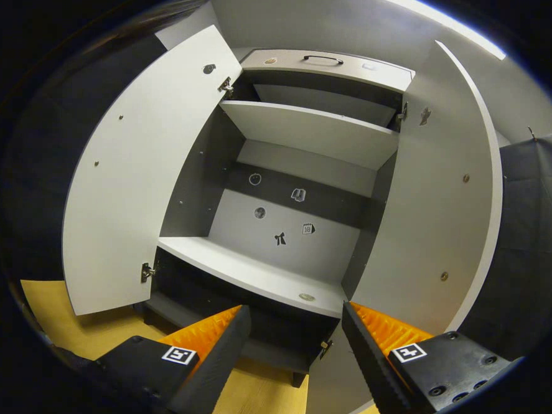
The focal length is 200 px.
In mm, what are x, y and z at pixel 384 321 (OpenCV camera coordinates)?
(68, 82, 93)

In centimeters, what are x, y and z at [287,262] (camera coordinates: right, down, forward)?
(3.6, 21.1, 64.2)

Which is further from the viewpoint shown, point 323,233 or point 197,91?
point 323,233

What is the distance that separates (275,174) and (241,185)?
0.130 metres

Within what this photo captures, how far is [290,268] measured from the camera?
25.12 inches

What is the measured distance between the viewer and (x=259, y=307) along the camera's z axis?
67.9 cm

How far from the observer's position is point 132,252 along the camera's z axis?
35.4cm

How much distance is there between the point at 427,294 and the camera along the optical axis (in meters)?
0.126

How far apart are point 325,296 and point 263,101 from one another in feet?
2.606

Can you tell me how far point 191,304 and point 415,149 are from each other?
74.0 centimetres

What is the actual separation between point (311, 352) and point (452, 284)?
23.73 inches

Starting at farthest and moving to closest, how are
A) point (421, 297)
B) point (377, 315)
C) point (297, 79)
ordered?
point (297, 79) > point (421, 297) > point (377, 315)

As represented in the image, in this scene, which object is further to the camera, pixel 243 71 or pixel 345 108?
pixel 345 108

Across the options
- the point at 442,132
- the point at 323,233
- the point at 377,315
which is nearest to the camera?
the point at 377,315

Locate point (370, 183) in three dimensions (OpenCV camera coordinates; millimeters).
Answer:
(316, -92, 610)

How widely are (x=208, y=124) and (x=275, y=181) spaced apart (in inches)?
12.34

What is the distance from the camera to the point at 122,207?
30.6 cm

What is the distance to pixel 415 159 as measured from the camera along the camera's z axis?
248 mm

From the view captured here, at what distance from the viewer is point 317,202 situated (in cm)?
64.3

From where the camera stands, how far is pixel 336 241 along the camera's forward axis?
2.023ft

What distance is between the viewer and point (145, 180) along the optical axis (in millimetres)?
350

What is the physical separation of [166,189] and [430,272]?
1.671ft
